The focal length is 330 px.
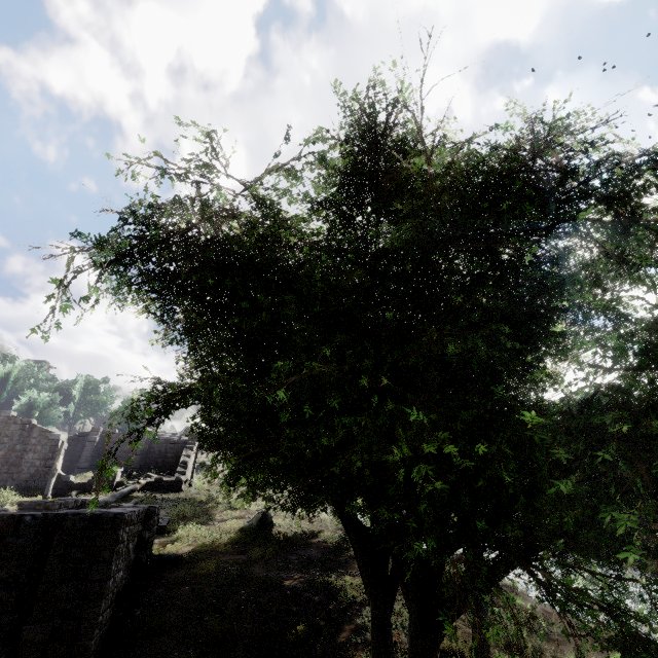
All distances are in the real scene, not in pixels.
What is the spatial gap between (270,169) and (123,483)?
2953cm

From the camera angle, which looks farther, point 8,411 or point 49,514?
point 8,411

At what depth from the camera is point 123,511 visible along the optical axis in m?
8.42

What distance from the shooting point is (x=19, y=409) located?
4597 centimetres

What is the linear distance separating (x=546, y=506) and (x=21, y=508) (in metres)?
21.1

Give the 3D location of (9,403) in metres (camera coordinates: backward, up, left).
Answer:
(-55.19, -12.50, 53.55)

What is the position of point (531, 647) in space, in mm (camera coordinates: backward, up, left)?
(-8258, -7987, -5071)

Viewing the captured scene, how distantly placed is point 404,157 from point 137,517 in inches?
503

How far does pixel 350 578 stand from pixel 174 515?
11797mm

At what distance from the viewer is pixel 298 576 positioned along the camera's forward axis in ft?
36.0

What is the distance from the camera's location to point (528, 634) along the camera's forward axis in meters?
8.38

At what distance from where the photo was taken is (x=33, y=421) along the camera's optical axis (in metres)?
24.7

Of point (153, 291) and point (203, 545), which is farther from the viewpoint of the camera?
point (203, 545)

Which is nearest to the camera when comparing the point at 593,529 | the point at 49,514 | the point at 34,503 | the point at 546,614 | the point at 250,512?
the point at 593,529

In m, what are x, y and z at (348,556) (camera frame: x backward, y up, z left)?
(-13.81, -9.56, -0.80)

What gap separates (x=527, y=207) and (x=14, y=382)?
7842cm

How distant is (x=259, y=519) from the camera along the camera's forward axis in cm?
1520

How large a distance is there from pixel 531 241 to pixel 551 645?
39.1 ft

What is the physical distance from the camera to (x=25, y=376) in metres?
57.2

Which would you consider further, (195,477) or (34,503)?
(195,477)

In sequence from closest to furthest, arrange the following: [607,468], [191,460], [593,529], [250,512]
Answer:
[607,468], [593,529], [250,512], [191,460]

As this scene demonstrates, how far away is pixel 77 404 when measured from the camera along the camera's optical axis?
60.8 metres

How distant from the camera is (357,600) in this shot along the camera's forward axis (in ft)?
32.0
